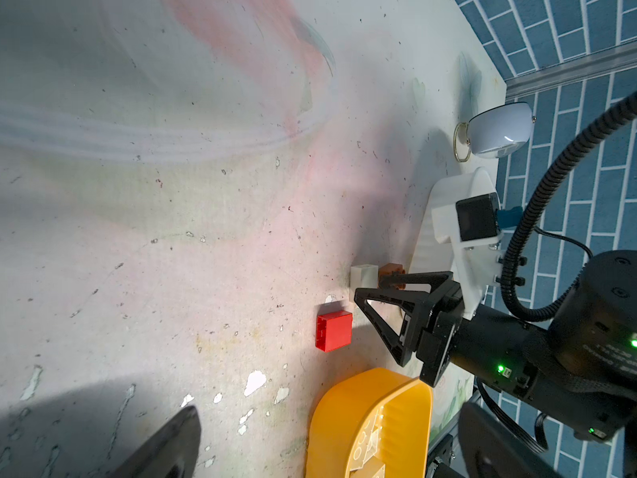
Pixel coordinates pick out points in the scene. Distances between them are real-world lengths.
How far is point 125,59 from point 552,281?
817 millimetres

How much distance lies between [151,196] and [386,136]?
0.852 ft

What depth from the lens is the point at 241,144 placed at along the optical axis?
8.28 inches

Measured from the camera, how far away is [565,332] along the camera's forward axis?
5.72 inches

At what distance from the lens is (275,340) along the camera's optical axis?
0.238 metres

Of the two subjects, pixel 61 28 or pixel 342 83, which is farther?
pixel 342 83

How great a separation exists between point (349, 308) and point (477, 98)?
471 millimetres

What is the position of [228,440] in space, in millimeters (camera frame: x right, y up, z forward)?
(-73, -155, 212)

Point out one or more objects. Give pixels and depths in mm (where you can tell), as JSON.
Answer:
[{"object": "brown lego", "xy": [391, 271]}, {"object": "white lego", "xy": [363, 276], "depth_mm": 293}]

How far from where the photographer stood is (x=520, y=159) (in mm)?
665

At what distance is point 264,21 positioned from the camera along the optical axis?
0.219 metres

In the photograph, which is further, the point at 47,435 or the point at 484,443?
the point at 47,435

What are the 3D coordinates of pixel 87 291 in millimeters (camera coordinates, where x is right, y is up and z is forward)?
(-129, -28, 154)

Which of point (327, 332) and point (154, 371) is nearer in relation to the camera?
point (154, 371)

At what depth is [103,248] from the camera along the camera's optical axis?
15.8 cm

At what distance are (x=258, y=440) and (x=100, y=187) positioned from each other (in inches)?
8.66

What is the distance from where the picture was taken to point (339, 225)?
0.284 meters

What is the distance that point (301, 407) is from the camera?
26.3 cm
